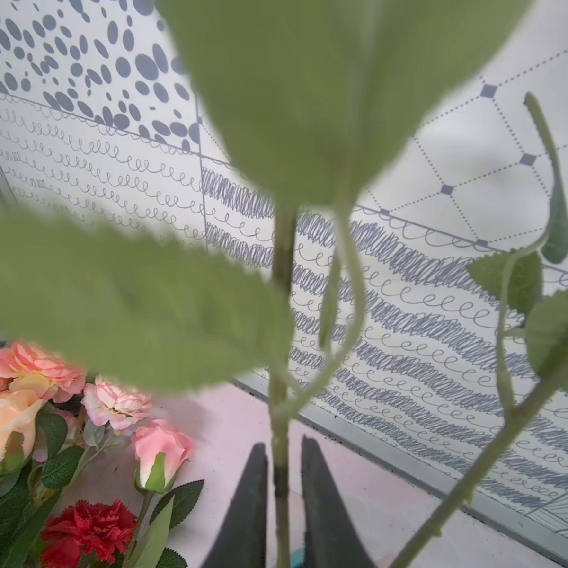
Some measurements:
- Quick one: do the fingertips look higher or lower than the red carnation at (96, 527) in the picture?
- Higher.
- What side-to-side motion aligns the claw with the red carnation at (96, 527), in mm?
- 147 mm to the left.
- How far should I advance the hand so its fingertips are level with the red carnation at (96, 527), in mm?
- About 79 mm.
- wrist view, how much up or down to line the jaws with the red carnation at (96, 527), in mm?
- 191 mm down.
